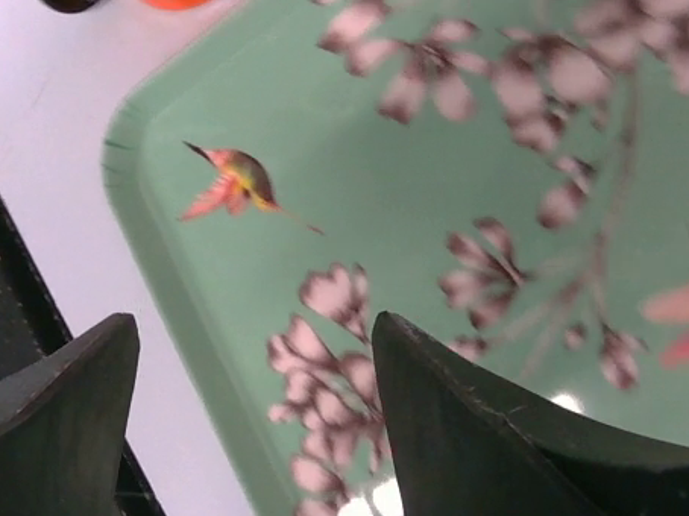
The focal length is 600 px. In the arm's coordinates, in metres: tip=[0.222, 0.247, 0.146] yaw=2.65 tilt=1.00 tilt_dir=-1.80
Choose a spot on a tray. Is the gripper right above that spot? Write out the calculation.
Tray: at (530, 243)
Going straight down, the gripper lands at: (360, 310)
Gap right in the picture ≈ 0.070 m
Gap up in the picture ≈ 0.027 m
Picture right, in the arm's axes = (cos(yaw), sin(yaw)) = (cos(2.65), sin(2.65)) = (-0.882, 0.472)
Picture up, in the arm's axes = (-sin(yaw), cos(yaw)) = (-0.472, -0.882)
Move = gap right × picture right + gap up × picture up = 0.070 × (-0.882, 0.472) + 0.027 × (-0.472, -0.882) = (-0.074, 0.009) m
New position = tip + move = (0.222, 0.247) + (-0.074, 0.009) = (0.148, 0.256) m
Length of the move = √((-0.074)² + 0.009²) = 0.075 m
Lined up (within 0.02 m)? 0.075 ≥ 0.02, so no
